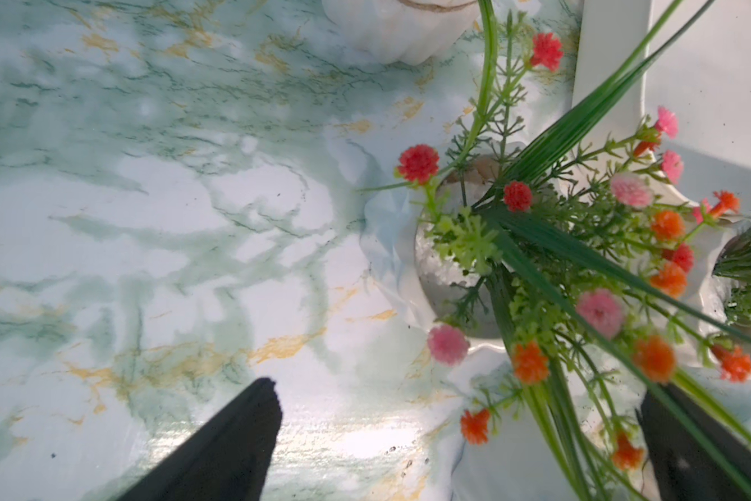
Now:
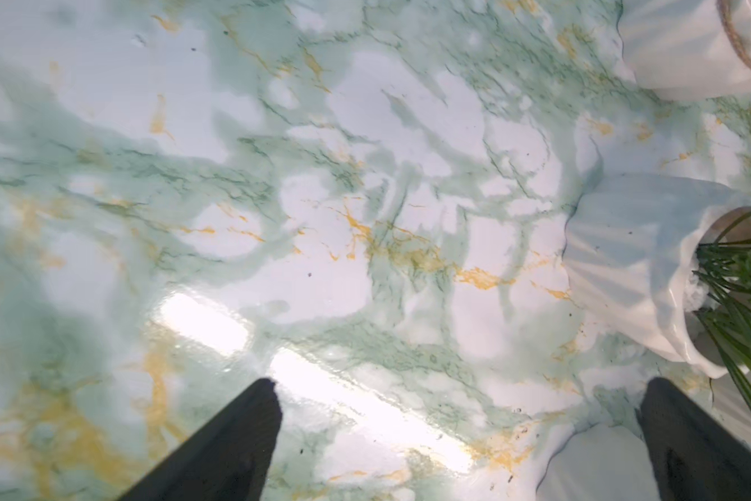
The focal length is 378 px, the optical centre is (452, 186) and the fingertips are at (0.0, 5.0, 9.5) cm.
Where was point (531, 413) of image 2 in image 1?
[409, 443]
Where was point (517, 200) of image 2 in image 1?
[288, 247]
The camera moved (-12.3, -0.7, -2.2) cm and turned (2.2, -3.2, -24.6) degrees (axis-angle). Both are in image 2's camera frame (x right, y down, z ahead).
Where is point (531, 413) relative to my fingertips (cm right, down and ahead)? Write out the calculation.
Match in image 1: (409, 443)
Lens distortion: small
Corrected for the turn = (409, 443) rotated by (-2.2, 3.2, 24.6) degrees = (322, 423)
Disparity in x = 322 - 531 = -209 px
Pixels from centre = 322 - 452 = -130 px
Depth = (focal length * move right - pixels from centre * move ahead) / disparity = (378 * (-12.3) - (-130) * (-2.2)) / (-209) = (-4649.4 - 286) / (-209) = -4935.4 / (-209) = 23.6 cm
Right of the camera ~ 5.0 cm
Down from the camera ~ 13.4 cm
From the fingertips = (right, down, depth) - fingertips = (5.0, 13.4, 23.6) - (0.0, 5.0, 9.5) = (5.0, 8.4, 14.1) cm
Between the fingers? no
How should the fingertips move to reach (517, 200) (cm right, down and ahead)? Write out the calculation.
Match in image 1: (288, 247)
Lens distortion: small
Corrected for the turn = (288, 247) rotated by (-2.2, 3.2, 24.6) degrees = (298, 192)
Disparity in x = 298 - 517 = -219 px
Pixels from centre = 298 - 452 = -154 px
Depth = (focal length * move right - pixels from centre * move ahead) / disparity = (378 * (-12.3) - (-154) * (-2.2)) / (-219) = (-4649.4 - 338.8) / (-219) = -4988.2 / (-219) = 22.8 cm
Right of the camera = (x - centre x) * depth / focal length = (517 - 452) * 22.8 / 378 = 3.9 cm
Down from the camera = (y - centre y) * depth / focal length = (200 - 186) * 22.8 / 378 = 0.8 cm
From the fingertips = (right, down, depth) - fingertips = (3.9, 0.8, 22.8) - (0.0, 5.0, 9.5) = (3.9, -4.2, 13.3) cm
Between the fingers? no
